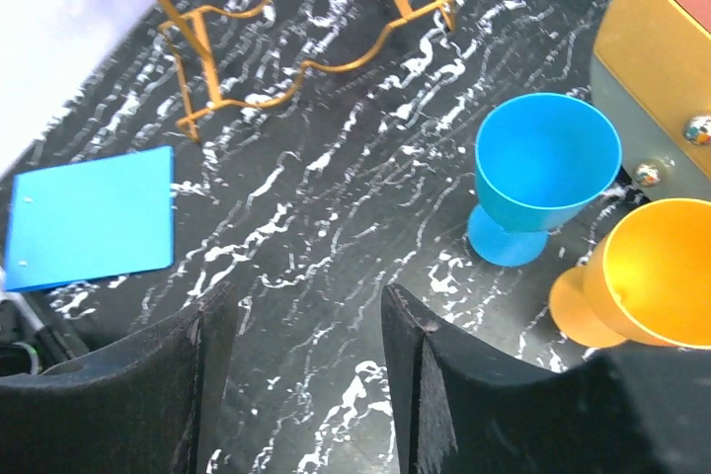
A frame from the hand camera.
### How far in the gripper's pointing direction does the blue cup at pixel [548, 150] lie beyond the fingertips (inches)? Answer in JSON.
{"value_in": 6.6}

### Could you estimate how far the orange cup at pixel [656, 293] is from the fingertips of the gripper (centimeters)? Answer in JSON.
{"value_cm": 27.3}

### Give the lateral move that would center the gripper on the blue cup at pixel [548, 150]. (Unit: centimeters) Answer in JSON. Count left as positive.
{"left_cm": -17.1}

